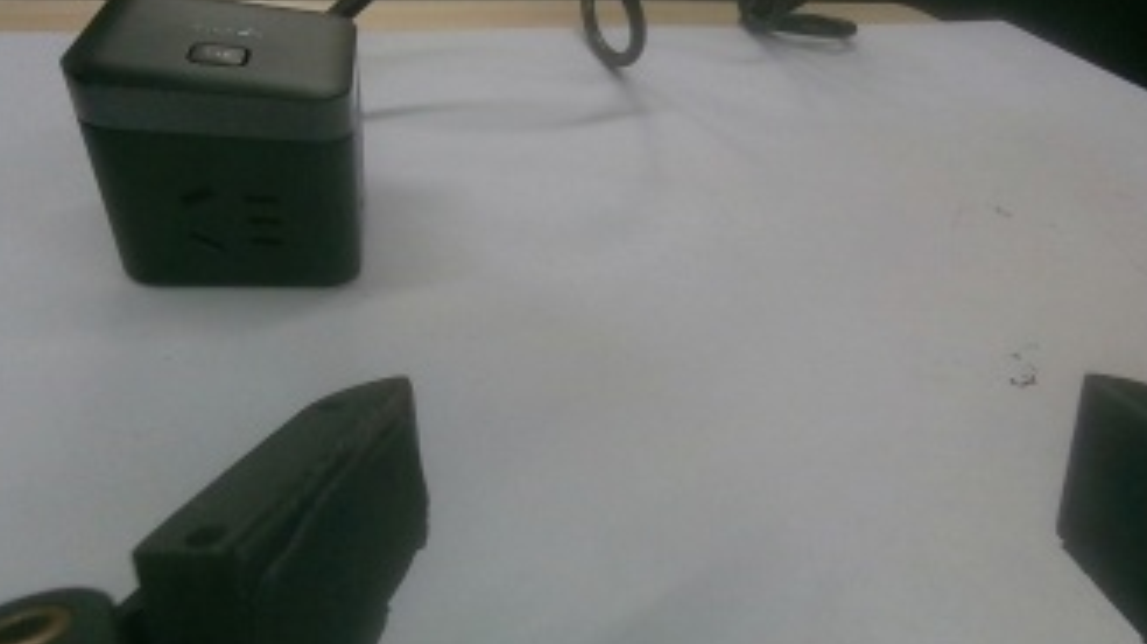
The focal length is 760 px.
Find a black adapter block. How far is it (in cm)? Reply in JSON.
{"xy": [211, 82], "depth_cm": 17.7}
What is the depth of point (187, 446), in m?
0.169
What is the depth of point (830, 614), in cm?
17.1
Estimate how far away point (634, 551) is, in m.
0.173
